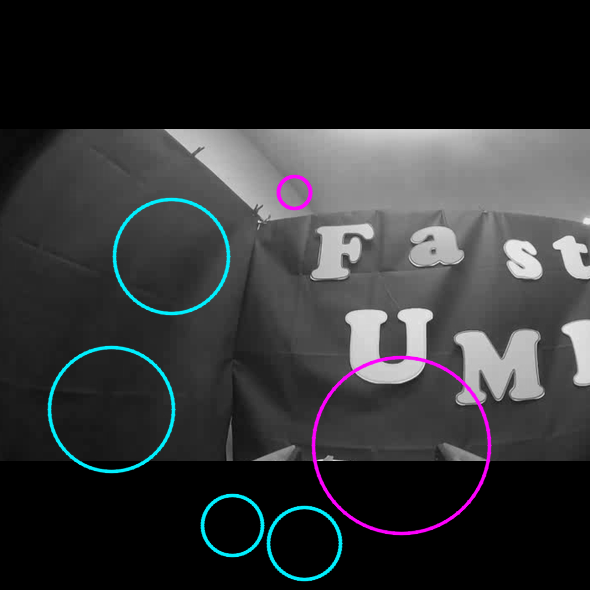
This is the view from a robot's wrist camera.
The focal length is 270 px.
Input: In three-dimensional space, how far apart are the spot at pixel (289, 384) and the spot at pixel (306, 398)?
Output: 89mm.
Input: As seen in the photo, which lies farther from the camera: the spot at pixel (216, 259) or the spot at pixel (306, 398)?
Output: The spot at pixel (216, 259).
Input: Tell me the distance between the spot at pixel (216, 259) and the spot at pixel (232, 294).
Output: 187mm.
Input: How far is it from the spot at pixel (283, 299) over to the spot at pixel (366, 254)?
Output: 409mm.
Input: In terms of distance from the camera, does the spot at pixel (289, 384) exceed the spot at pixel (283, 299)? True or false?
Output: False.
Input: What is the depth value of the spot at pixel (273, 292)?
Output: 1172mm.
